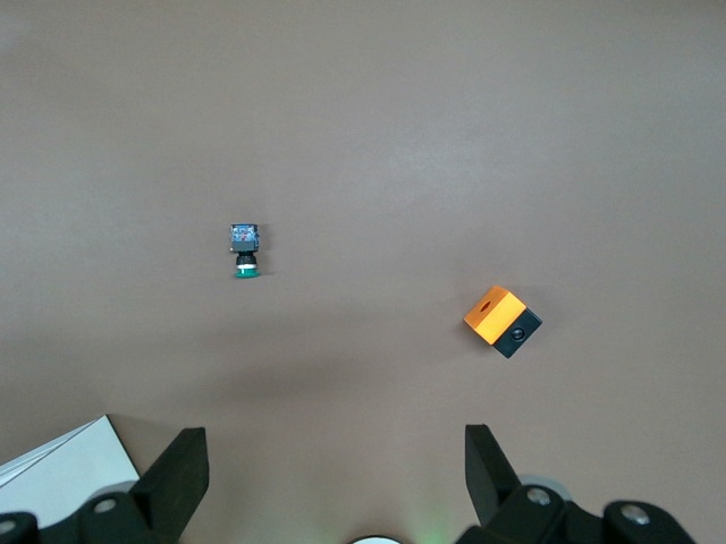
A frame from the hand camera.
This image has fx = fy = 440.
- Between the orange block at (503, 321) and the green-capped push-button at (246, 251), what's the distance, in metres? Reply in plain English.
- Measured point to point, the orange block at (503, 321) and the green-capped push-button at (246, 251) are 0.379 metres apart.
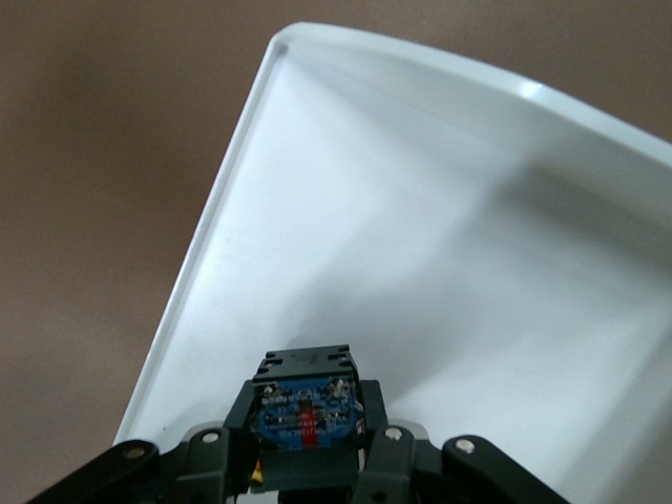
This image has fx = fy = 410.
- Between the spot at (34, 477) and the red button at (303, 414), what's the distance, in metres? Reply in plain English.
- Measured point to point, the spot at (34, 477) and the red button at (303, 414) are 0.379 metres apart.
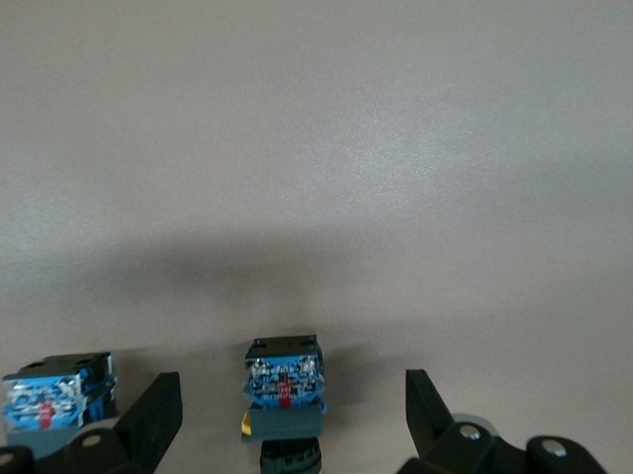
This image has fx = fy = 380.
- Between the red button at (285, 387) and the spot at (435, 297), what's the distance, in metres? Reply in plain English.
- Measured point to point, the red button at (285, 387) and the spot at (435, 297) are 0.087 metres apart.
